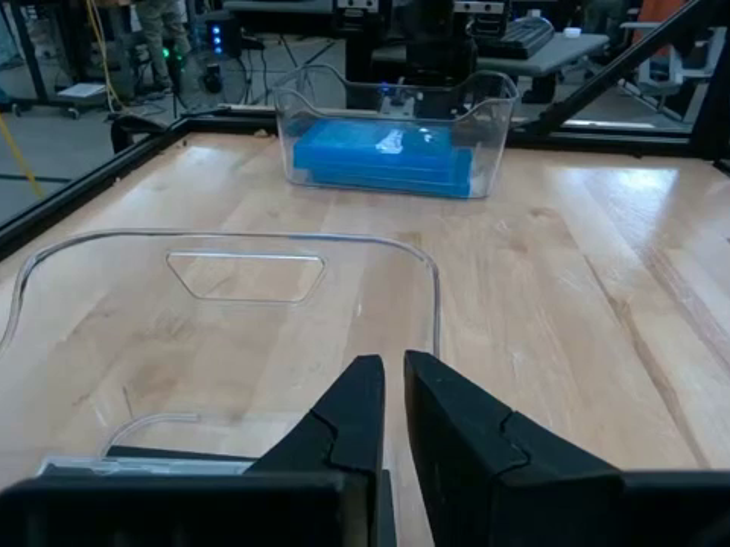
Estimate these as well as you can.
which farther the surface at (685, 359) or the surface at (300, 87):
the surface at (300, 87)
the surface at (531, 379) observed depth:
32 cm
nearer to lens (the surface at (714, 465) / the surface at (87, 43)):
the surface at (714, 465)
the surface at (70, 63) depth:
398 cm
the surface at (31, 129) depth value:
363 cm
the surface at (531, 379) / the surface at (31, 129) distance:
441 cm
